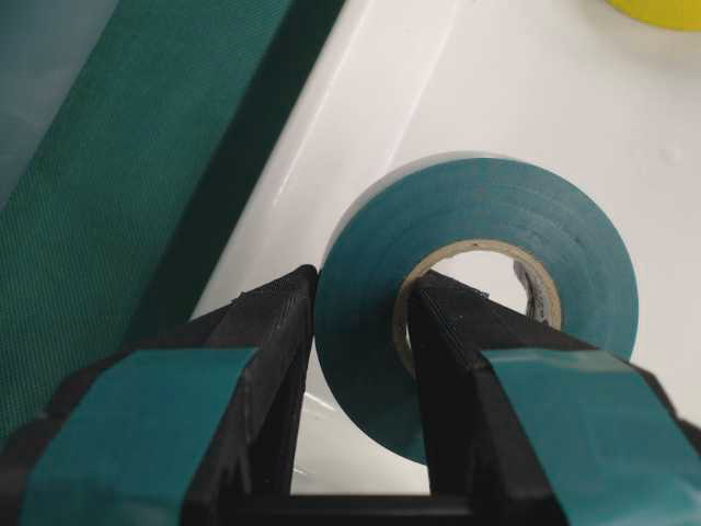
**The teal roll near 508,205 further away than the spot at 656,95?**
no

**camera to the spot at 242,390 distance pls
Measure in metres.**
Roughly 0.095 m.

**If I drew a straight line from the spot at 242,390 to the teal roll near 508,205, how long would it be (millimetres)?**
About 67 mm, straight-line.

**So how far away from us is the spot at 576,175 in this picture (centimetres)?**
Estimated at 22.7 cm.

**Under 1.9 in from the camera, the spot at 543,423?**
no

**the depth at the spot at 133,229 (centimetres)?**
Approximately 24.3 cm.

